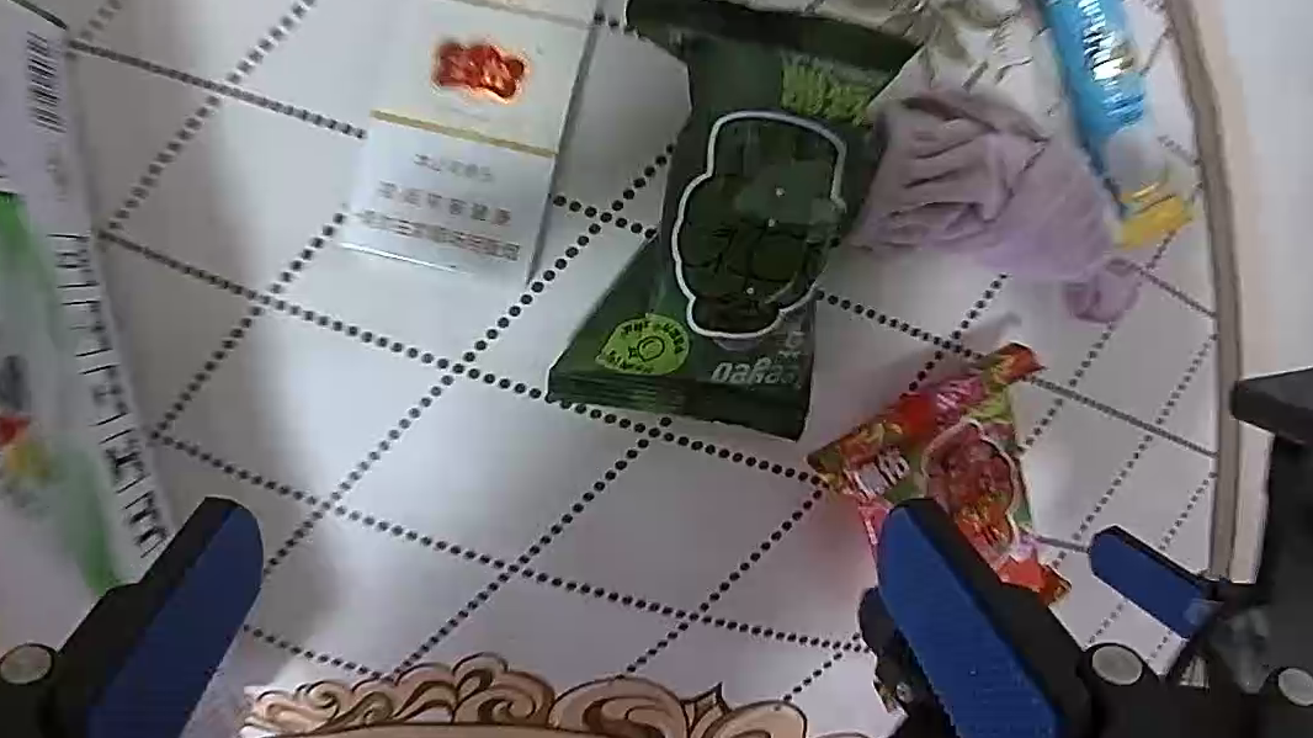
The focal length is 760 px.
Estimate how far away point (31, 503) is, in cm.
14.1
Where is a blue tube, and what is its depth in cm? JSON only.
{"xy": [1075, 12], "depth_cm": 20.6}
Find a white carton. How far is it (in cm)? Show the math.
Pixel: (479, 93)
Edge pixels: (383, 69), (567, 114)
Size in pixels = √((567 - 383)² + (114 - 69)²) = 189 px
Actual size ≈ 5.6 cm
Distance from the camera = focal length × actual size / size in pixels = 760 × 5.6 / 189 = 22.5 cm
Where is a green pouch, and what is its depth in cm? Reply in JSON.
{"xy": [745, 219], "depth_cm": 17.5}
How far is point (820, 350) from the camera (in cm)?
22.4
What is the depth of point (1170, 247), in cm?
23.2
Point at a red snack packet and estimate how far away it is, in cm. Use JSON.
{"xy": [952, 467], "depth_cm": 20.5}
